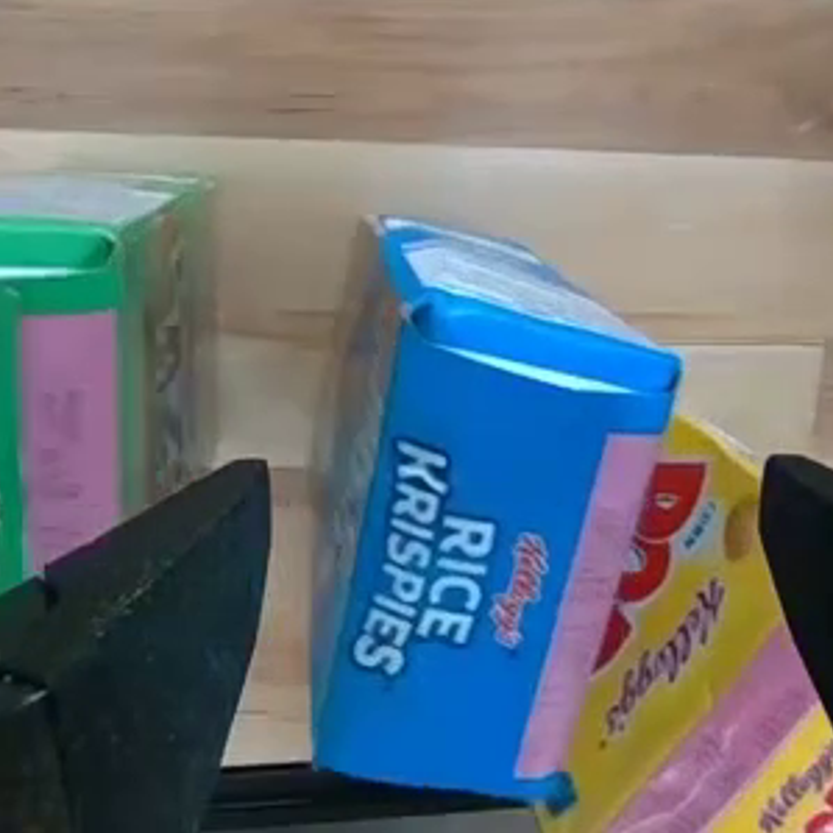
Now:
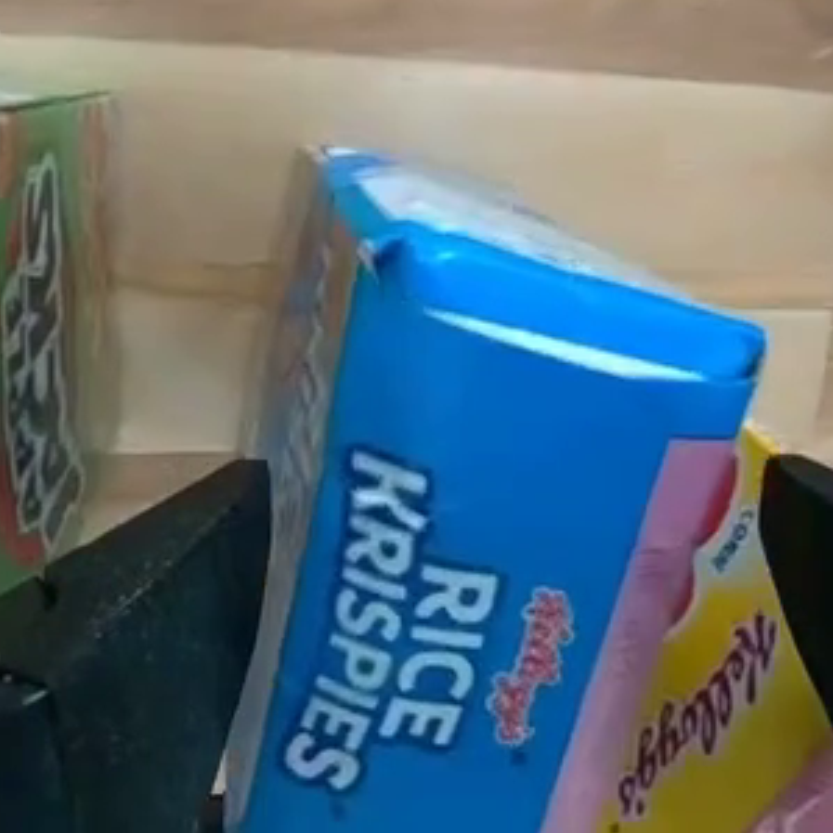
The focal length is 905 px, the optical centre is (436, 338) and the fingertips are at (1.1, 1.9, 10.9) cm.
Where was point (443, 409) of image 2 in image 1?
[457, 413]
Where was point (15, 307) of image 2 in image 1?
[162, 349]
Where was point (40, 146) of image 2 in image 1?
[176, 230]
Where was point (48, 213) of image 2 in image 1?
[181, 279]
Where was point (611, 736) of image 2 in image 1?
[580, 645]
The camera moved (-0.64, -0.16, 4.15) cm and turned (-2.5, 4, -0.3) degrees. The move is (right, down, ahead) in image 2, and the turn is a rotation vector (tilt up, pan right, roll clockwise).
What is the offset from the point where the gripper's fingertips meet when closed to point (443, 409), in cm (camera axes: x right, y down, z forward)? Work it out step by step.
Same point in image 1: (457, 413)
Lens distortion: small
Corrected for the turn = (457, 413) rotated by (2.5, -4, 0.3) degrees = (394, 373)
Parallax in x = 394 - 443 = -49 px
Pixels from centre = 394 - 436 = -42 px
Depth = (focal length * move right - pixels from centre * move ahead) / parallax = (905 * (-0.64) - (-42) * 4.15) / (-49) = (-579.2 - (-174.3)) / (-49) = -404.9 / (-49) = 8.3 cm
Right of the camera = (x - centre x) * depth / focal length = (443 - 436) * 8.3 / 905 = 0.1 cm
Down from the camera = (y - centre y) * depth / focal length = (409 - 338) * 8.3 / 905 = 0.7 cm
From the fingertips = (right, down, depth) - fingertips = (0.1, 0.7, 8.3) - (1.1, 1.9, 10.9) = (-1.0, -1.2, -2.6) cm
Is that point where the fingertips would close? no
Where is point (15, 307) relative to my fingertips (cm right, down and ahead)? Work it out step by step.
Same point in image 1: (162, 349)
Lens distortion: small
Corrected for the turn = (162, 349) rotated by (2.5, -4, 0.3) degrees = (91, 308)
Parallax in x = 91 - 15 = 76 px
Pixels from centre = 91 - 436 = -345 px
Depth = (focal length * move right - pixels from centre * move ahead) / parallax = (905 * (-0.64) - (-345) * 4.15) / 76 = (-579.2 - (-1431.75)) / 76 = 852.55 / 76 = 11.2 cm
Right of the camera = (x - centre x) * depth / focal length = (15 - 436) * 11.2 / 905 = -5.2 cm
Down from the camera = (y - centre y) * depth / focal length = (307 - 338) * 11.2 / 905 = -0.4 cm
From the fingertips = (right, down, depth) - fingertips = (-5.2, -0.4, 11.2) - (1.1, 1.9, 10.9) = (-6.3, -2.3, 0.3) cm
Is that point where the fingertips would close? no
